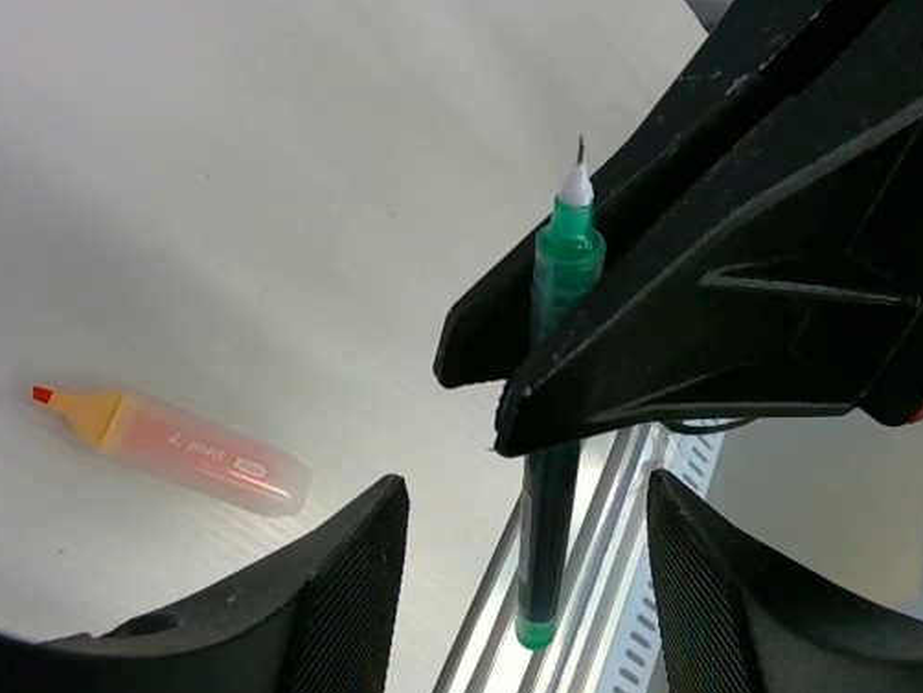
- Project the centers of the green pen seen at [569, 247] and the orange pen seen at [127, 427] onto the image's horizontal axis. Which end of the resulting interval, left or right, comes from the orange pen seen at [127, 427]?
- Left
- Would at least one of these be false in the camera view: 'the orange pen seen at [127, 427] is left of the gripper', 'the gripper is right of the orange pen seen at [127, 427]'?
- No
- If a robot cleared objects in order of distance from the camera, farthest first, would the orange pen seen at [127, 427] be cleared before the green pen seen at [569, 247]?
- Yes
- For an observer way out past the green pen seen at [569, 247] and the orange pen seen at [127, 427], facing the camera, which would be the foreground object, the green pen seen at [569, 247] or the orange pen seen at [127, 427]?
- The orange pen
